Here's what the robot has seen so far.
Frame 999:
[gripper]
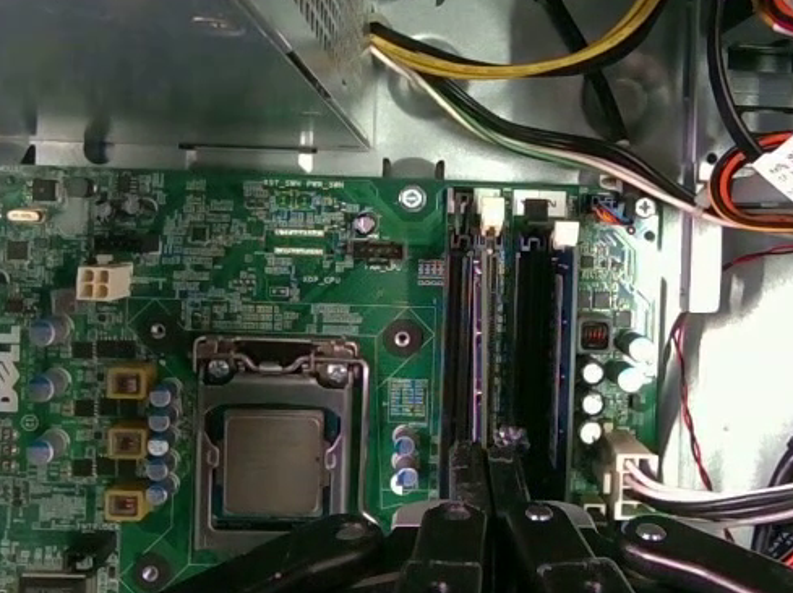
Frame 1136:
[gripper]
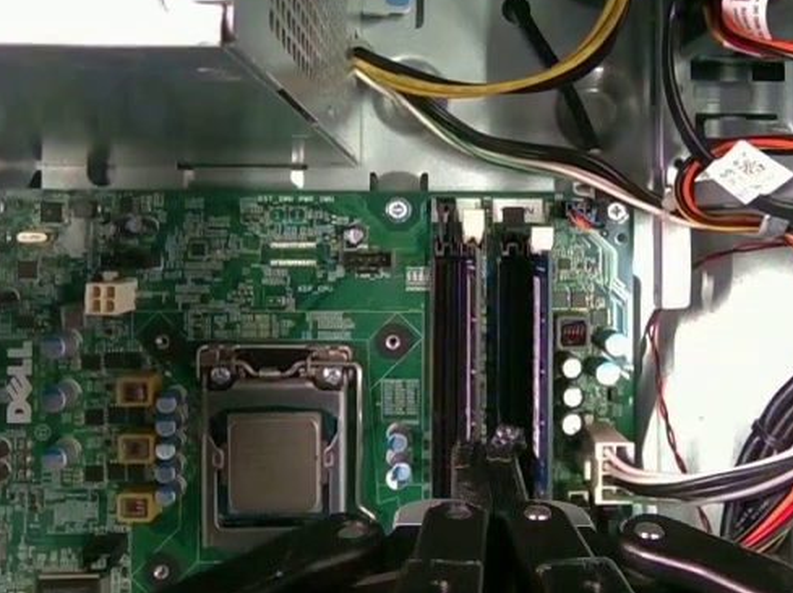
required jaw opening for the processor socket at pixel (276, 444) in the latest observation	3.0 cm
